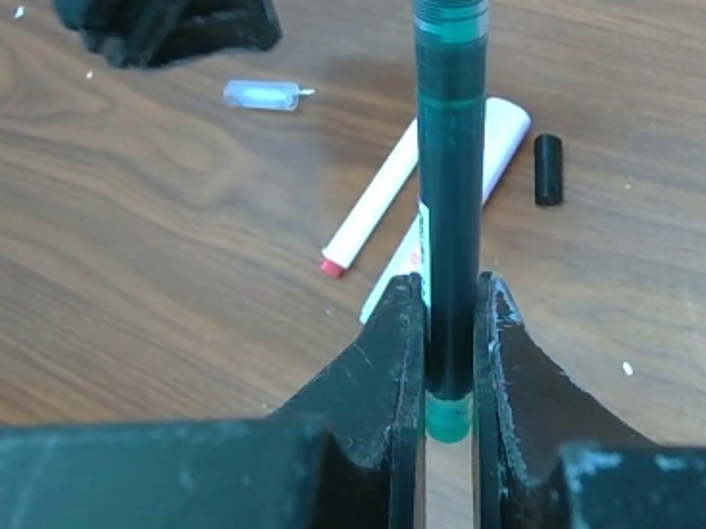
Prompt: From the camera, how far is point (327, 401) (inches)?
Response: 3.5

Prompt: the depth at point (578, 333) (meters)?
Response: 0.309

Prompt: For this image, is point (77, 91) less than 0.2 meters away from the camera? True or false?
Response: False.

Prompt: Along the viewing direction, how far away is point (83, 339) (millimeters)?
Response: 417

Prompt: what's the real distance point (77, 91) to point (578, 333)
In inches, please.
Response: 12.9

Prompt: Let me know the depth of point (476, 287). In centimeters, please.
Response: 12.3

